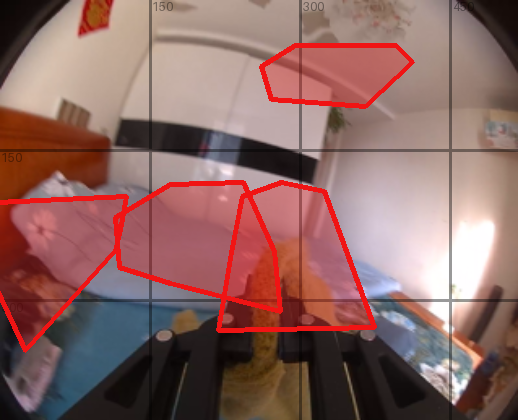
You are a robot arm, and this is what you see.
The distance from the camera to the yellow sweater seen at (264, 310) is 0.09 meters.
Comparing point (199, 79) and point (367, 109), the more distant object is point (367, 109).
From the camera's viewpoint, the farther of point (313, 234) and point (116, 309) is point (313, 234).
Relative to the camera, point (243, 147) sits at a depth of 1.81 meters.
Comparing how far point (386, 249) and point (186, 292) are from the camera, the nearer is point (186, 292).
